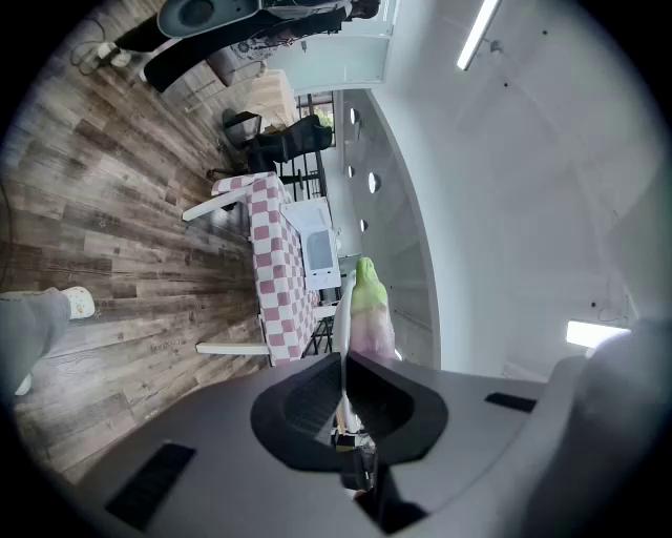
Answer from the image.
nearest pick (pixel 334,235, pixel 254,251): pixel 254,251
depth reading for pixel 473,230 (feet): 6
greater camera distance (pixel 306,178, pixel 356,136): pixel 356,136
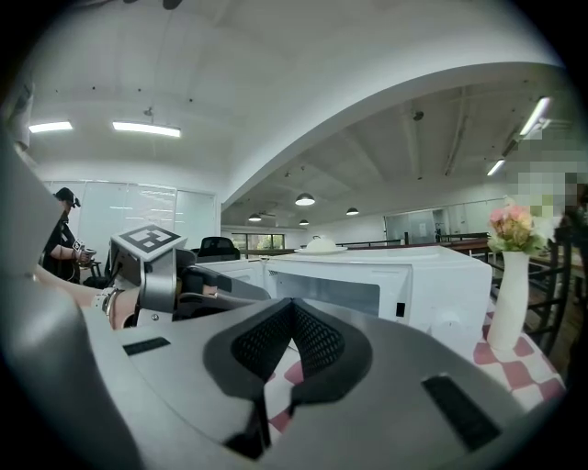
nearest pick (pixel 272,132, pixel 194,313): pixel 194,313
depth reading for pixel 345,163 (feet): 12
greater camera distance (pixel 212,304, pixel 216,232): pixel 216,232
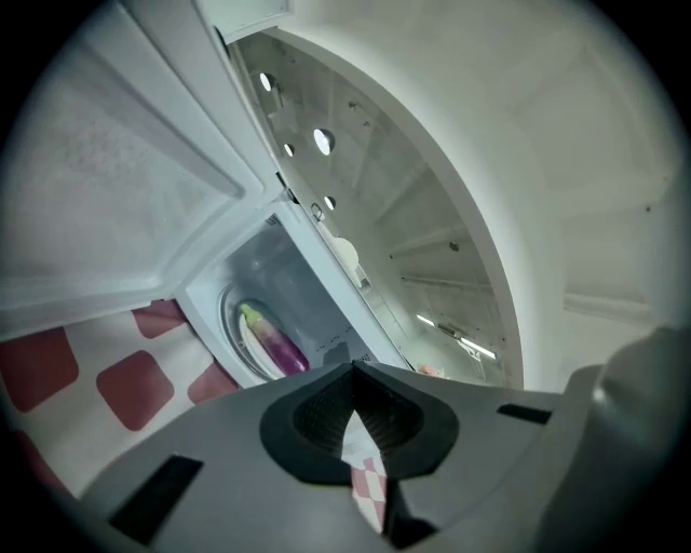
nearest pick (pixel 284,160, pixel 430,232): pixel 430,232
depth reading for pixel 446,282 (feet): 12
greater camera distance (pixel 339,296, pixel 369,164): pixel 369,164
